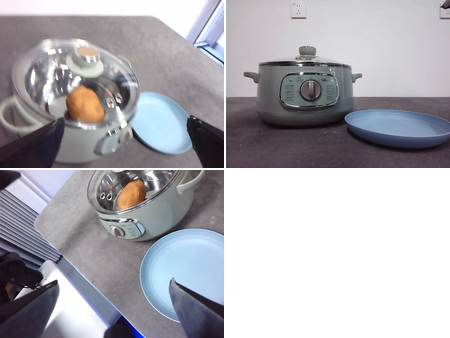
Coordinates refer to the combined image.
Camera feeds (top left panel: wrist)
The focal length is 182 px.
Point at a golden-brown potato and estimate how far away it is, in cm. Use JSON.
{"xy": [84, 103], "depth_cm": 36.0}
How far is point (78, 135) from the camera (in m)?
0.293
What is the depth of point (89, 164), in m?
0.383
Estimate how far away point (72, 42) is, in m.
0.431
